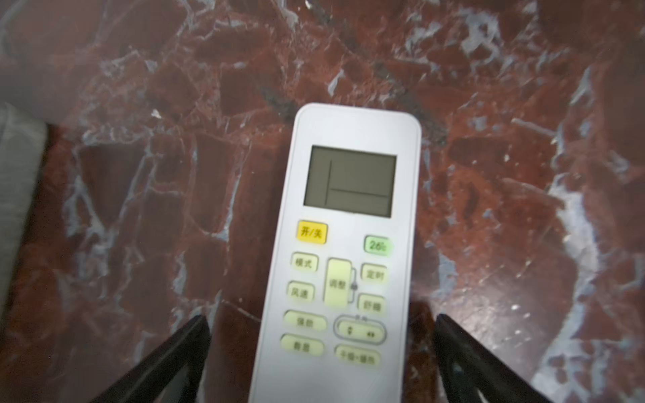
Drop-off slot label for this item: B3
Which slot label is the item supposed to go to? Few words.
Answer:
Slot B3
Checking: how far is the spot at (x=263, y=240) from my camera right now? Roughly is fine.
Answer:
About 11cm from the camera.
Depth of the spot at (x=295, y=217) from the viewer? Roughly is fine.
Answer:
I'd estimate 10cm.
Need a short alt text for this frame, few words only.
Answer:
AC remote on marbled stone surface
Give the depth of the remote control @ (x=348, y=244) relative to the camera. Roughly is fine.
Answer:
That's 9cm.
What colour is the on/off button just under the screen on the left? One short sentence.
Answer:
The on/off button is yellow.
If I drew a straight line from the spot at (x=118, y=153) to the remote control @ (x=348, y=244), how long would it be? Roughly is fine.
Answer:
I'd say 13cm.
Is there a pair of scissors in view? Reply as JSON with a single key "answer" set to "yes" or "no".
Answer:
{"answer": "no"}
